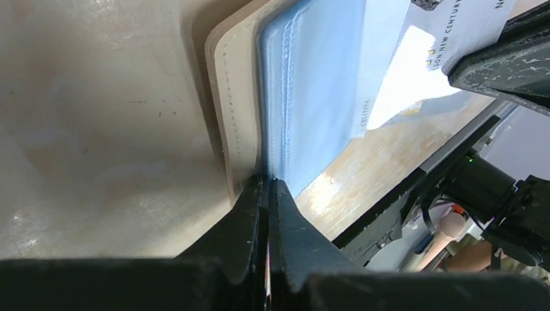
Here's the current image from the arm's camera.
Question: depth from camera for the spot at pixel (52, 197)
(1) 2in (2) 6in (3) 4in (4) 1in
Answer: 3

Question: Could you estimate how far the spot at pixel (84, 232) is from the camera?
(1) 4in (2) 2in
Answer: 1

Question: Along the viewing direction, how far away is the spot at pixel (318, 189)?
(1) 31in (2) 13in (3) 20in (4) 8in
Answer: 4

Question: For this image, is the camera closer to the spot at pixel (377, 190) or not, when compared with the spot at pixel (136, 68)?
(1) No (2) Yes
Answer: 1

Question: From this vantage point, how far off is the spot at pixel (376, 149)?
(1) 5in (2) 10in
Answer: 2

